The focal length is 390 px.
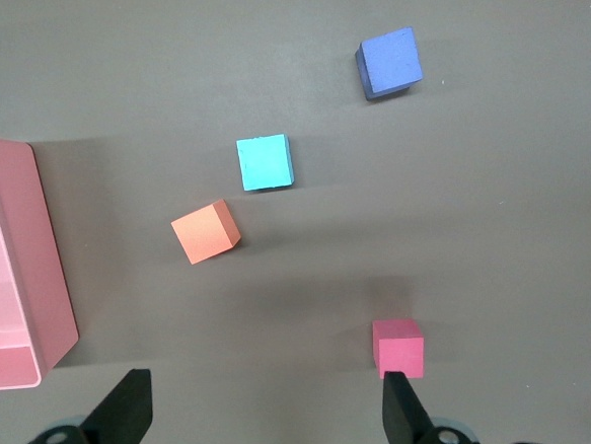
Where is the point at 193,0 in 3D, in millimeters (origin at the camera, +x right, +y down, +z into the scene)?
(-128, -277, 495)

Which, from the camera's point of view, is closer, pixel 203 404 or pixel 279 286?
pixel 279 286

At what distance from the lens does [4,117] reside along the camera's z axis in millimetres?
529

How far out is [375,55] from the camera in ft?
1.46

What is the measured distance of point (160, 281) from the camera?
1.865 feet

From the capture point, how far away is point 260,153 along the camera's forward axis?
0.46 meters

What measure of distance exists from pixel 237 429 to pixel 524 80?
2.121ft

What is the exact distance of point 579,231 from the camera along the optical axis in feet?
1.75

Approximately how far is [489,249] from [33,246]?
614 mm

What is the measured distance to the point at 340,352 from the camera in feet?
1.91

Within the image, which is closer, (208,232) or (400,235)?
(208,232)

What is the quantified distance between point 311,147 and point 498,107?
0.24 m

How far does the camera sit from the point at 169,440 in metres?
0.62

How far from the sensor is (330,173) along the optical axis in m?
0.53

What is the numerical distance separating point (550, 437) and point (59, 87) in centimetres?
87.8

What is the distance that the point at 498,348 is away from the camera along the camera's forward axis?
1.875ft

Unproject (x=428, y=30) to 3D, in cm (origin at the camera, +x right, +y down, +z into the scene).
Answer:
(16.5, -23.8, 49.2)

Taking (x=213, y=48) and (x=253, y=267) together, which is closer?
(x=213, y=48)

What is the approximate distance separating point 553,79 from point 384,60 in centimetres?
23.3

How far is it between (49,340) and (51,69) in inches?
14.12

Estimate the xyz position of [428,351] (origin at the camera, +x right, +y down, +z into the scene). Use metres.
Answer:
(0.197, 0.192, 0.576)
